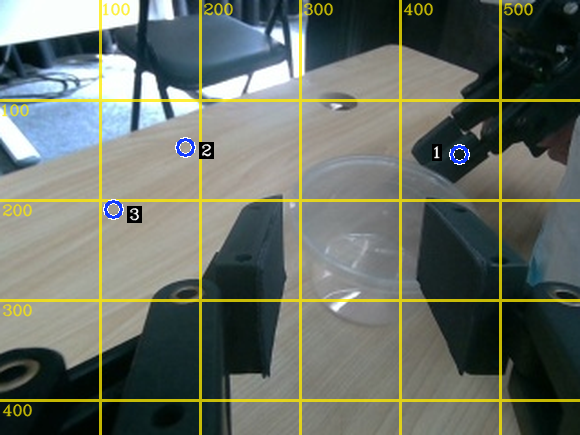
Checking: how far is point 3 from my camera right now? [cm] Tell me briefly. I'd say 33 cm.
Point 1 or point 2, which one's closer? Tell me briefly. Point 1 sits closer.
